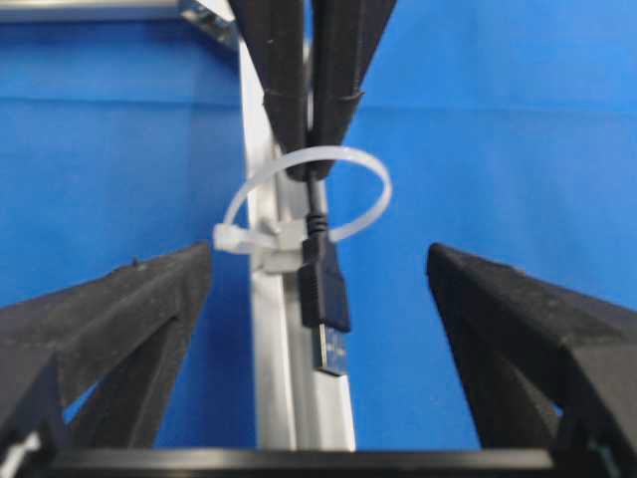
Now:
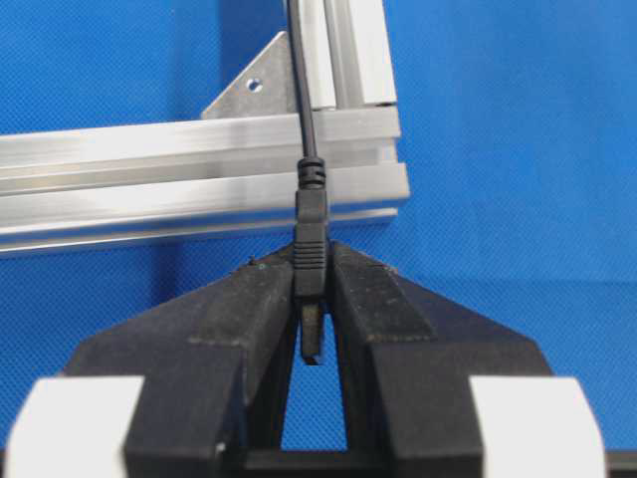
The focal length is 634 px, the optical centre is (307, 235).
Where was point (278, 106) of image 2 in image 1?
out of view
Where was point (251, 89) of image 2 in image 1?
out of view
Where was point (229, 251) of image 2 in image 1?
out of view
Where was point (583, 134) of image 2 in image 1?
out of view
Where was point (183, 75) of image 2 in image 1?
out of view
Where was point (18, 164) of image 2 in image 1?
out of view
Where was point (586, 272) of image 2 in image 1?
out of view
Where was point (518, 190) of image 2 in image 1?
out of view
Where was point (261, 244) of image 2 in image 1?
out of view
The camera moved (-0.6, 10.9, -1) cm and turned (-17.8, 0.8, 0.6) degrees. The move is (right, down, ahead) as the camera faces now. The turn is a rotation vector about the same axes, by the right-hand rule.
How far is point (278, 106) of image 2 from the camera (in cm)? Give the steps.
Match in image 1: out of view, so can't triangulate
Estimated depth ≈ 19.7 cm
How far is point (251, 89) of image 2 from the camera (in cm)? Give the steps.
Match in image 1: out of view, so can't triangulate
Estimated depth ≈ 20.1 cm
